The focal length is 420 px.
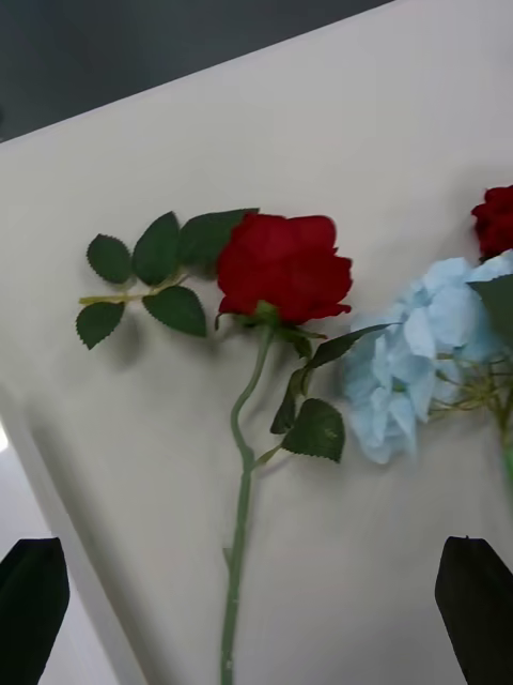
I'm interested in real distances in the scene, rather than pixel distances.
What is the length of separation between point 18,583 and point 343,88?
0.407 metres

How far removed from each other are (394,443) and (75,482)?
193 millimetres

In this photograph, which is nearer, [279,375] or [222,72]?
[279,375]

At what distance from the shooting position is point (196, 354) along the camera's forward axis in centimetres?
27.8

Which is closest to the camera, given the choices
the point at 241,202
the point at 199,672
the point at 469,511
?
the point at 199,672

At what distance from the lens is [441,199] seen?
33.3cm

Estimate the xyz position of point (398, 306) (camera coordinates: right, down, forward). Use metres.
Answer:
(0.088, -0.022, 0.256)

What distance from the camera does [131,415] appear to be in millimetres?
263

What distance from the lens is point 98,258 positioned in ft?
0.949

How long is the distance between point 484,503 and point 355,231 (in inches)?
8.12

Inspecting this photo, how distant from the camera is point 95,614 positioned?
0.199 metres

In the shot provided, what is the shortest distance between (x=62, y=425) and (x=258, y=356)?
128mm

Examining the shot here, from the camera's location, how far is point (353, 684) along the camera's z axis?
22.9 centimetres

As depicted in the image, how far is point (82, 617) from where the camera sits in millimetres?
194

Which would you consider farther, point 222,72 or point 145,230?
point 222,72

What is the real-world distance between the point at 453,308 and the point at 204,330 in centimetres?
13.9

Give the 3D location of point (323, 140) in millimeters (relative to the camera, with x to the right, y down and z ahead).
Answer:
(56, -166, 341)

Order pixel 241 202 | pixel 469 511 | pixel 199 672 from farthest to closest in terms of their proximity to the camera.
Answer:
pixel 241 202, pixel 469 511, pixel 199 672

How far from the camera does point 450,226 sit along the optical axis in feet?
1.069

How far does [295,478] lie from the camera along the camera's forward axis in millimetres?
259

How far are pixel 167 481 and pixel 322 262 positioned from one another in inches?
6.26

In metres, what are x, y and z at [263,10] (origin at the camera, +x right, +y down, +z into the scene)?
(0.033, -1.207, 1.502)
